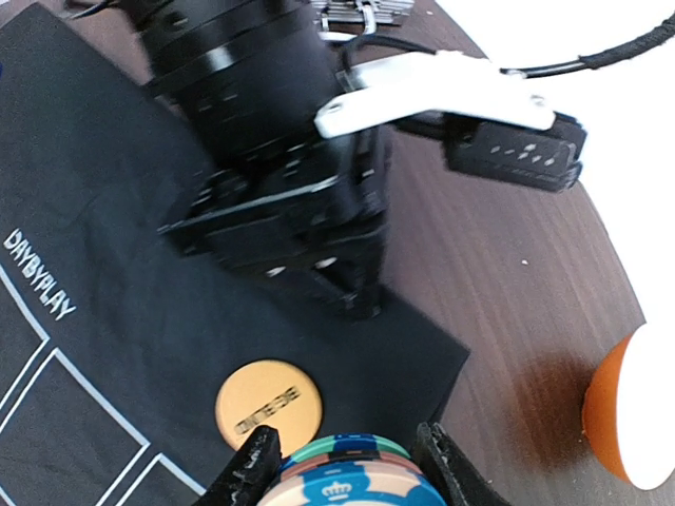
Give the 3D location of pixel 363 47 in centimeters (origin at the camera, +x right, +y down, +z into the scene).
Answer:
(1.9, -18.3, 28.7)

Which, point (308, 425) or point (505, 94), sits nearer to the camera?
point (505, 94)

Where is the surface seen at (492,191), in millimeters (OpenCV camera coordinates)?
(116, -46, 257)

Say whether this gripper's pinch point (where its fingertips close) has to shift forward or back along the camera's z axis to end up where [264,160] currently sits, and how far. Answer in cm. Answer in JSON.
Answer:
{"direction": "forward", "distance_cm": 1.8}

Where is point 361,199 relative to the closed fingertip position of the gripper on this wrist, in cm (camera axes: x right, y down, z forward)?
(0.4, -6.9, 0.8)

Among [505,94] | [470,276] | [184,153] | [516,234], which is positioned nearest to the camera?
[505,94]

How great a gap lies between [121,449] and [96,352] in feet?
0.168

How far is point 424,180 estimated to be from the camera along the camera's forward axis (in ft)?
0.799

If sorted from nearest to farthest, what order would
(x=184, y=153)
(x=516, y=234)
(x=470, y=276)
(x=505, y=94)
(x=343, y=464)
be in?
(x=343, y=464) < (x=505, y=94) < (x=184, y=153) < (x=470, y=276) < (x=516, y=234)

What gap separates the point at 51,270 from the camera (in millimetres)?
155

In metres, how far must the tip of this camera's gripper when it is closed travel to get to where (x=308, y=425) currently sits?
0.078

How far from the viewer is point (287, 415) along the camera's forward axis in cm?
16.1

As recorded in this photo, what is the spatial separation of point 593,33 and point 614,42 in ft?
0.079

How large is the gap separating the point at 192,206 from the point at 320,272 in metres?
0.062

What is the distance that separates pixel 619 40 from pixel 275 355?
0.373m

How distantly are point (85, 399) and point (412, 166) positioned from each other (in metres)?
0.250

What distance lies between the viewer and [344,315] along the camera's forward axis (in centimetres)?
19.0

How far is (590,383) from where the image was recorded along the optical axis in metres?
0.200

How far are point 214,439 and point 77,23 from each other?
37.3 centimetres

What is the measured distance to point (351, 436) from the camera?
0.076 m

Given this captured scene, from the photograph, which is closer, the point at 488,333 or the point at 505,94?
the point at 505,94

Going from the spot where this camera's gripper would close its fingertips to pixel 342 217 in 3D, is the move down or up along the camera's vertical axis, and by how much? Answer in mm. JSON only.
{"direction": "up", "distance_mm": 64}

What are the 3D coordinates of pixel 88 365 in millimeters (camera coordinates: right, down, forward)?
(-130, 59, 145)

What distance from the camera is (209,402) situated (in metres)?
0.156

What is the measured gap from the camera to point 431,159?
9.97 inches

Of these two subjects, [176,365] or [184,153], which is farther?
[184,153]

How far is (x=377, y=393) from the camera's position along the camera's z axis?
0.586ft
